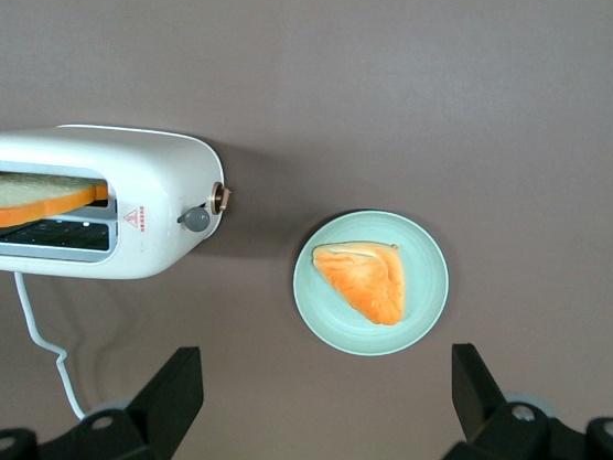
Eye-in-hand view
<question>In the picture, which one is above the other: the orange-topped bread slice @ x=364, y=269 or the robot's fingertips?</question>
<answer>The orange-topped bread slice @ x=364, y=269 appears above the robot's fingertips in the picture.</answer>
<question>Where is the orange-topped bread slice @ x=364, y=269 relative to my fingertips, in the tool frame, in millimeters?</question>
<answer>It's 16mm to the right, 84mm down and 360mm forward.</answer>
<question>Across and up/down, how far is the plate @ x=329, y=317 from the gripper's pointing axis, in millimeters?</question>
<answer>The in-plane displacement from the gripper axis to the plate @ x=329, y=317 amounts to 31mm to the left and 163mm down.</answer>
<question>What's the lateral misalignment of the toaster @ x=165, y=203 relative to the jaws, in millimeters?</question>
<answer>Looks like 167mm to the left.</answer>
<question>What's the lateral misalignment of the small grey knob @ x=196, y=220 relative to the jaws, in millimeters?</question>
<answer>Looks like 144mm to the left.</answer>
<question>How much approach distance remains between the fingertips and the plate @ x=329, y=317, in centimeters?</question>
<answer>Something like 40.2cm.</answer>
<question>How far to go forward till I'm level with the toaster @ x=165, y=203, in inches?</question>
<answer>Roughly 9.3in.</answer>
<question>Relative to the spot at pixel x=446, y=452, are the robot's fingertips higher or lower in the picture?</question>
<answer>In the picture, the robot's fingertips appear higher than the spot at pixel x=446, y=452.</answer>
